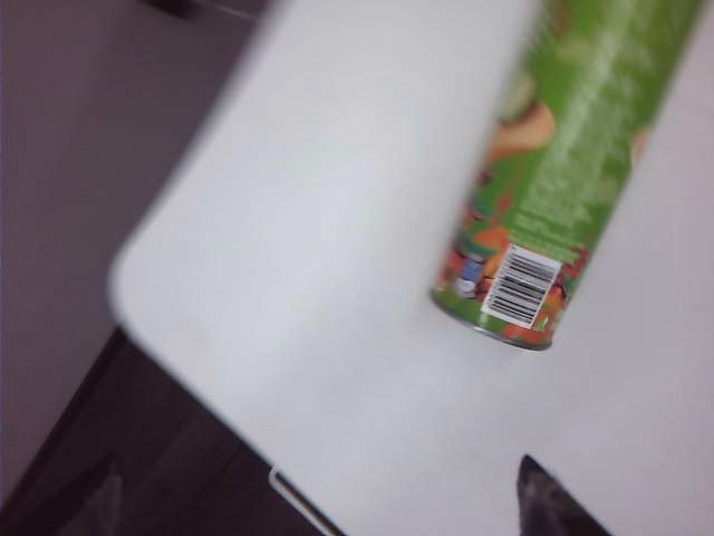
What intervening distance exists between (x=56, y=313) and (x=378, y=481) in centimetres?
84.8

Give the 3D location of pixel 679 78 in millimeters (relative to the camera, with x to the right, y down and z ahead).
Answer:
(153, -93, 248)

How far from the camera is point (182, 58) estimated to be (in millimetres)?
780

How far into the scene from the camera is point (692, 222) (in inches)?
10.20

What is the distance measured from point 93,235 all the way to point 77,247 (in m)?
0.032

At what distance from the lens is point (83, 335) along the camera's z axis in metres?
1.088

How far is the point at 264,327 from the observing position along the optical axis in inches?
13.71

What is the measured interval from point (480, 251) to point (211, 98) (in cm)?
80.6

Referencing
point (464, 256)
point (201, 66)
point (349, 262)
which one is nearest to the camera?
point (464, 256)

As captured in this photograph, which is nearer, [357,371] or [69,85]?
[357,371]

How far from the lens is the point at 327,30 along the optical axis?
0.961ft

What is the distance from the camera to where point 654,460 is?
28.6cm

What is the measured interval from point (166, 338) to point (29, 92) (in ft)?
1.379

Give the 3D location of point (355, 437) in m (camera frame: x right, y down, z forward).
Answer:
(-0.008, 0.113, 0.342)

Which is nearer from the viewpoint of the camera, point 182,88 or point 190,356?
point 190,356

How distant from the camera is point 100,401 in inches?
48.76

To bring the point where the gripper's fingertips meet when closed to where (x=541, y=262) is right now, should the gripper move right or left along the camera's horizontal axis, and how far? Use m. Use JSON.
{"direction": "right", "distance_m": 0.086}

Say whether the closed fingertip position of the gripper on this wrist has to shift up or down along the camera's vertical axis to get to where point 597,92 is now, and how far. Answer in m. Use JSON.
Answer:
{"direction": "up", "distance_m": 0.108}

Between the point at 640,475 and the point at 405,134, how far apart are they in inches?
9.31

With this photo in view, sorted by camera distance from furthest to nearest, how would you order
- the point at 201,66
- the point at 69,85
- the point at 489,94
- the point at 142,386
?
the point at 142,386 > the point at 201,66 > the point at 69,85 > the point at 489,94

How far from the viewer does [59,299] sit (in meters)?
0.930

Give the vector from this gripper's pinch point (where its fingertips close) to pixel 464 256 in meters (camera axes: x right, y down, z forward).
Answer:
(0.055, -0.044, 0.141)

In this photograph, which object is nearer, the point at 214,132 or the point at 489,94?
the point at 489,94

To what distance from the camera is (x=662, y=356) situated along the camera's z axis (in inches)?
10.84

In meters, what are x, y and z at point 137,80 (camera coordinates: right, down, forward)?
(-0.330, -0.272, 0.735)

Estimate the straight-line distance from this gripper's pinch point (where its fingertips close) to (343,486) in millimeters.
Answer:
280

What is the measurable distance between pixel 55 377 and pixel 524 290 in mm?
1183
